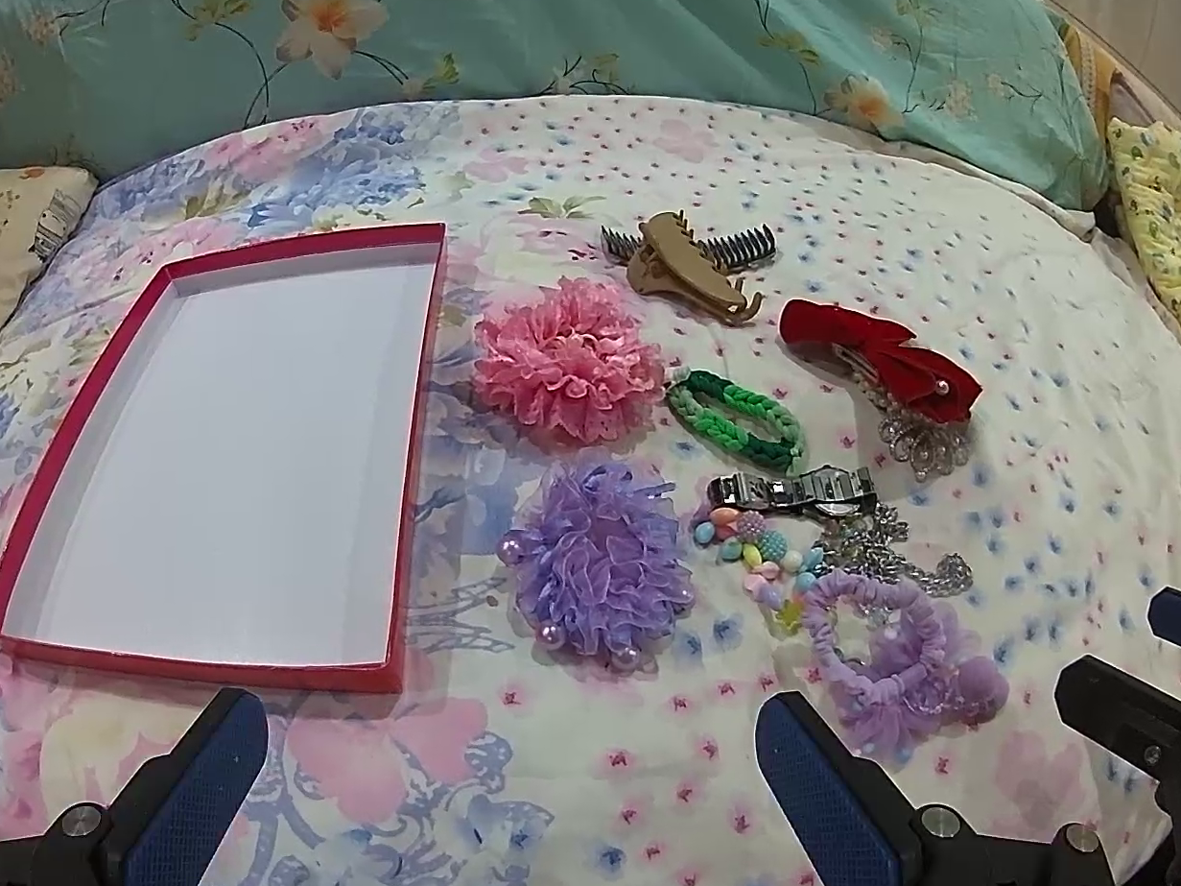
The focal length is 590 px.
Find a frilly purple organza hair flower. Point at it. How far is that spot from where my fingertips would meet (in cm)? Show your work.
Where the fingertips would meet: pixel (510, 679), depth ≈ 13.1 cm
Frilly purple organza hair flower: pixel (595, 554), depth ≈ 21.7 cm
Forward = object depth − fingertip depth = 21.7 − 13.1 = 8.6 cm
Right of the fingertips ≈ 3.1 cm
Down from the fingertips ≈ -2.4 cm
Distance = √(forward² + right² + down²) = √(8.6² + 3.1² + (-2.4)²) = 9.5 cm
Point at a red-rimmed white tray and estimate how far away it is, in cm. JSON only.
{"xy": [216, 514], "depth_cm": 25.8}
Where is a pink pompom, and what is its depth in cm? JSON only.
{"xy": [568, 363], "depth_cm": 26.0}
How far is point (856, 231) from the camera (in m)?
0.379
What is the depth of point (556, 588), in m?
0.213
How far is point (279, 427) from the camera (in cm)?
28.6
